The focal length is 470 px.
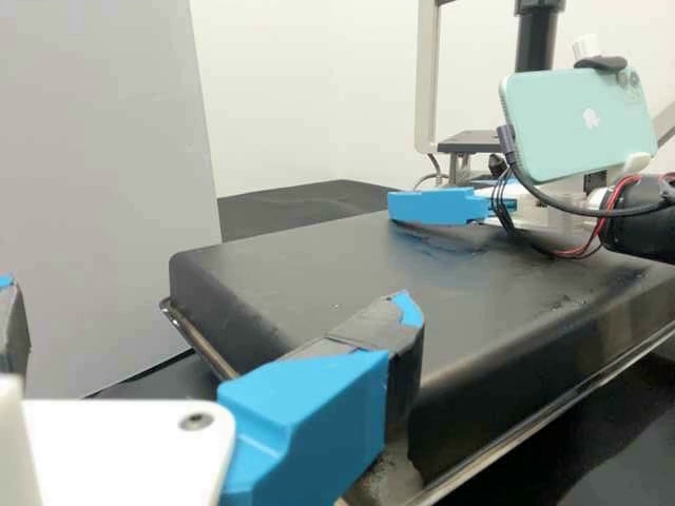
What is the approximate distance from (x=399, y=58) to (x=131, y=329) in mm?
1029

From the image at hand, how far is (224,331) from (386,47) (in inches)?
44.18

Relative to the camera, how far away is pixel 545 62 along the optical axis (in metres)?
0.603

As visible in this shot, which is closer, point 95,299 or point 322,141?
point 95,299

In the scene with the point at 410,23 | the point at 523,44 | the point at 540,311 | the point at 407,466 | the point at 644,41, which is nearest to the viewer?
the point at 407,466

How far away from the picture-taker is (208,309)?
1.082 feet

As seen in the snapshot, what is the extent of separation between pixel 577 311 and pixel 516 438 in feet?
0.285

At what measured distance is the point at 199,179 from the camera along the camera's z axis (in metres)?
0.447

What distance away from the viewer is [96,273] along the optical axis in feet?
1.322

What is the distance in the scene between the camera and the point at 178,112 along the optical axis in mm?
419

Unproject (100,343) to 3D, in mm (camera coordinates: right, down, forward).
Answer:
(-206, 78, 419)

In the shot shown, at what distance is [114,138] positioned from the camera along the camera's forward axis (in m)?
0.388

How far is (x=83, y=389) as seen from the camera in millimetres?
419

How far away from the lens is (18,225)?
0.356 m

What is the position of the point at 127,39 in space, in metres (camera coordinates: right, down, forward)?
(-0.165, -0.170, 0.379)

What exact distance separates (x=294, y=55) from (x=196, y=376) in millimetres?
1107

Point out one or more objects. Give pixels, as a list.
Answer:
- teal phone (578, 122)

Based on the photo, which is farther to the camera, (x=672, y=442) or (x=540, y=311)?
(x=672, y=442)
